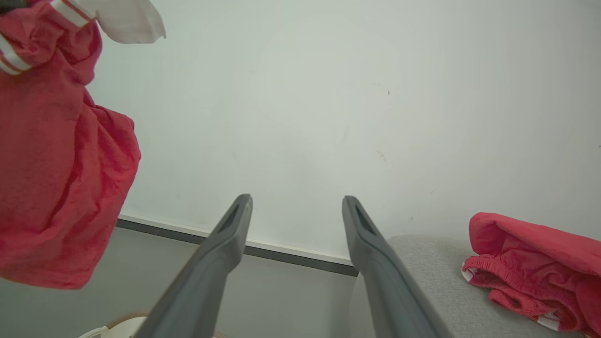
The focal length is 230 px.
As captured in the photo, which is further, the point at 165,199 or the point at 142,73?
the point at 165,199

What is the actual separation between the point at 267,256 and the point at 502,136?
2.579 ft

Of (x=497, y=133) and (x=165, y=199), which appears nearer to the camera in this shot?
(x=497, y=133)

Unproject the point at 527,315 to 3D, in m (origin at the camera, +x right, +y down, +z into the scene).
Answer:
(0.272, 0.154, 0.258)

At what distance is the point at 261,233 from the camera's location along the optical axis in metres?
0.815

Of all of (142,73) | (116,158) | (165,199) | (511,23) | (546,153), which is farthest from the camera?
(165,199)

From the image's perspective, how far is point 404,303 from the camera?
0.061 meters

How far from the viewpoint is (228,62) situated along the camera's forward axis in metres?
0.613

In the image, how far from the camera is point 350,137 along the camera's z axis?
25.02 inches

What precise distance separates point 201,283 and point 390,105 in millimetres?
629

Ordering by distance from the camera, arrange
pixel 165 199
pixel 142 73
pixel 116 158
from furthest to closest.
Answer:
pixel 165 199
pixel 142 73
pixel 116 158

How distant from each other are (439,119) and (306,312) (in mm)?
638

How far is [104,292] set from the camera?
0.648 m

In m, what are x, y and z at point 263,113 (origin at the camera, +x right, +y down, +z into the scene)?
(-0.104, -0.210, 0.651)

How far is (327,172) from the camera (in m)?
0.686

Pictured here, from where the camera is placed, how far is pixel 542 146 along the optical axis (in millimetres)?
556

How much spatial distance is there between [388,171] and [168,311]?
665mm

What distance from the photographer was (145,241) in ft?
2.835

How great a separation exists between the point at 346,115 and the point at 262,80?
0.806 ft

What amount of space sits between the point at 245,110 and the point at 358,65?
1.060ft

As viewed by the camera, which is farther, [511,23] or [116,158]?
[511,23]

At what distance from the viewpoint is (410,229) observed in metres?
0.710

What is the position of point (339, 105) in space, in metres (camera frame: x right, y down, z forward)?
(0.104, -0.217, 0.609)
